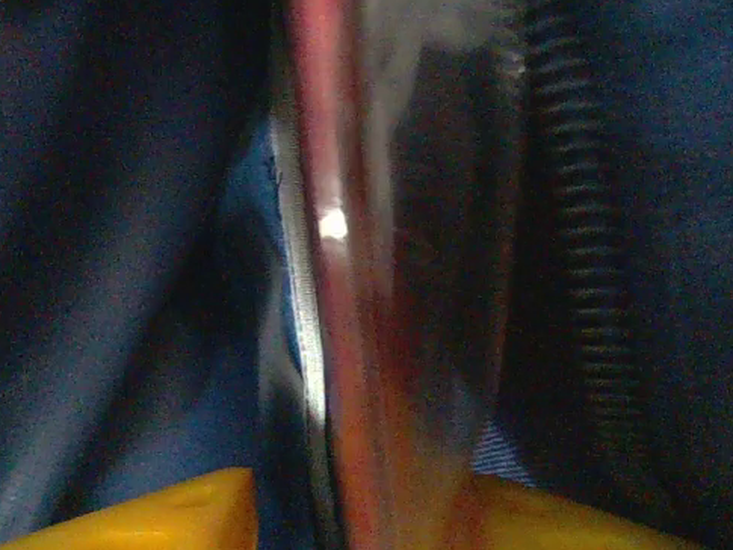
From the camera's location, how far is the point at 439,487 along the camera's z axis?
0.242 ft

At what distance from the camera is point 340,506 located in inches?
2.85

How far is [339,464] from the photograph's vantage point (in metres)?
0.071

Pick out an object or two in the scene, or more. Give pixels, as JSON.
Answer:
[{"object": "red packet", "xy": [325, 133]}]

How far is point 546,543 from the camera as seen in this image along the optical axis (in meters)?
0.070

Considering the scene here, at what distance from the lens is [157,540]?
2.77 inches

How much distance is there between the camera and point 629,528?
7.2 cm

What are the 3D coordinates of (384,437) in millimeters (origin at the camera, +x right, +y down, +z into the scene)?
(2, 19, 71)

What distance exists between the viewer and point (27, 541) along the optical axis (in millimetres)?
68

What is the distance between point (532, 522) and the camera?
0.074 meters
